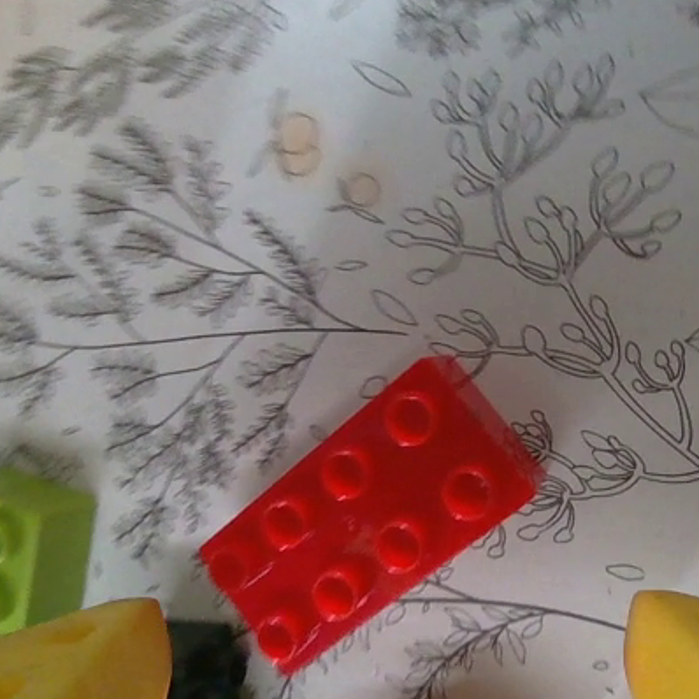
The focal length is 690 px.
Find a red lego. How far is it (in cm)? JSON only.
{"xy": [425, 468], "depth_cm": 12.0}
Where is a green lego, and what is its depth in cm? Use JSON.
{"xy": [7, 533], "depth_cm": 15.2}
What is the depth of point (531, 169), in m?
0.133
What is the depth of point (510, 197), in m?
0.135
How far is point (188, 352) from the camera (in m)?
0.160
